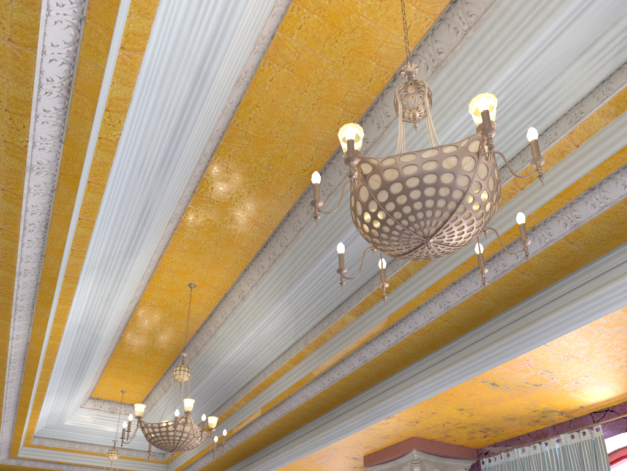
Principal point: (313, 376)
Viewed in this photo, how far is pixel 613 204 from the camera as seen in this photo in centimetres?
347

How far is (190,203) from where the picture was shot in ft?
16.7

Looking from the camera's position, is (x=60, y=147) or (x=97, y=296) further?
(x=97, y=296)

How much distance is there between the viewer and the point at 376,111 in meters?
4.06

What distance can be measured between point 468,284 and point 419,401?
1.36 m

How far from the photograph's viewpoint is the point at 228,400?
26.2 feet

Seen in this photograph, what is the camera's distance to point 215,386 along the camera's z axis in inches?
313

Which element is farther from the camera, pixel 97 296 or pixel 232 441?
pixel 232 441

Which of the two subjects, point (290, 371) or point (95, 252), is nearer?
point (95, 252)

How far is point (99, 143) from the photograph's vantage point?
3.37m

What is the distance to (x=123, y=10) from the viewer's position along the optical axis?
8.47 feet

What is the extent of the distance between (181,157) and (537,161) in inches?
110

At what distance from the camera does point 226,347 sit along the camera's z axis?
6.97 metres

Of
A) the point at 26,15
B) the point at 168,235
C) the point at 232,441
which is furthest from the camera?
the point at 232,441

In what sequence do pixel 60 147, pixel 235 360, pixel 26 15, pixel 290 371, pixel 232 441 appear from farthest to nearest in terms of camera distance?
pixel 232 441
pixel 235 360
pixel 290 371
pixel 60 147
pixel 26 15

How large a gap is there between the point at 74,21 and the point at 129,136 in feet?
3.85

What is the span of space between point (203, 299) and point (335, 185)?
2.68 metres

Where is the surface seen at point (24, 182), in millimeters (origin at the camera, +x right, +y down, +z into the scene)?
(-1811, -1217, 3289)

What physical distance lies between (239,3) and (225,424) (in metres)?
6.21

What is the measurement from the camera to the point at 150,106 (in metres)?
3.48

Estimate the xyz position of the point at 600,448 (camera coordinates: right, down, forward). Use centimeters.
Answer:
(288, 72, 526)

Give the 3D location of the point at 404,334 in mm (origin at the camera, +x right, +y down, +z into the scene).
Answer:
(893, -413, 5149)

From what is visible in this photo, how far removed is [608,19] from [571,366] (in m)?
2.51
